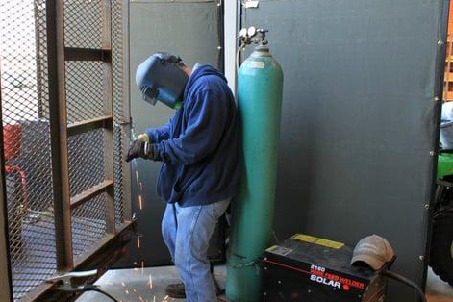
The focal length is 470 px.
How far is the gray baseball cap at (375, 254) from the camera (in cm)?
259.7
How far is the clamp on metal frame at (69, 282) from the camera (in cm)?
187.4
